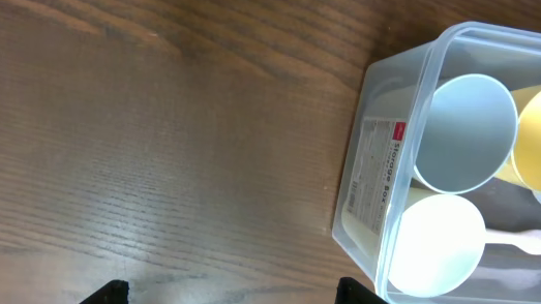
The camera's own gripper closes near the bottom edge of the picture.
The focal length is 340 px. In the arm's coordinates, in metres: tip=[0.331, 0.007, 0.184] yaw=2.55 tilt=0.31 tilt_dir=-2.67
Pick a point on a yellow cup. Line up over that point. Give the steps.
Yellow cup: pixel (527, 171)
Spot straight below the gripper: (188, 175)
Error right in the image ~ 0.228 m
Error up in the image ~ 0.016 m
Image right, in the arm's axes = (cos(yaw), sin(yaw)) = (cos(2.55), sin(2.55)) = (-0.830, 0.558)
Image up, in the arm's axes = (-sin(yaw), cos(yaw)) = (-0.558, -0.830)
Move = error right * image right + error up * image up = 0.228 * (-0.830, 0.558) + 0.016 * (-0.558, -0.830) = (-0.198, 0.114) m
Goal = tip + move = (0.331, 0.007) + (-0.198, 0.114) = (0.133, 0.121) m
Length of the move = sqrt((-0.198)**2 + 0.114**2) = 0.228 m
Already lined up (within 0.02 m)? 0.228 >= 0.02, so no
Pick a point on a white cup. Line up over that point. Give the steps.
White cup: pixel (440, 245)
Spot straight below the gripper: (188, 175)
Error right in the image ~ 0.167 m
Error up in the image ~ -0.035 m
Image right, in the arm's axes = (cos(yaw), sin(yaw)) = (cos(2.55), sin(2.55)) = (-0.830, 0.558)
Image up, in the arm's axes = (-sin(yaw), cos(yaw)) = (-0.558, -0.830)
Move = error right * image right + error up * image up = 0.167 * (-0.830, 0.558) + (-0.035) * (-0.558, -0.830) = (-0.119, 0.122) m
Goal = tip + move = (0.331, 0.007) + (-0.119, 0.122) = (0.212, 0.129) m
Length of the move = sqrt((-0.119)**2 + 0.122**2) = 0.170 m
Already lined up (within 0.02 m)? 0.170 >= 0.02, so no
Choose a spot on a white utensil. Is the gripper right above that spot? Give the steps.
White utensil: pixel (534, 240)
Spot straight below the gripper: (188, 175)
Error right in the image ~ 0.346 m
Error up in the image ~ -0.068 m
Image right, in the arm's axes = (cos(yaw), sin(yaw)) = (cos(2.55), sin(2.55)) = (-0.830, 0.558)
Image up, in the arm's axes = (-sin(yaw), cos(yaw)) = (-0.558, -0.830)
Move = error right * image right + error up * image up = 0.346 * (-0.830, 0.558) + (-0.068) * (-0.558, -0.830) = (-0.249, 0.250) m
Goal = tip + move = (0.331, 0.007) + (-0.249, 0.250) = (0.082, 0.257) m
Length of the move = sqrt((-0.249)**2 + 0.250**2) = 0.353 m
Lined up (within 0.02 m)? 0.353 >= 0.02, so no
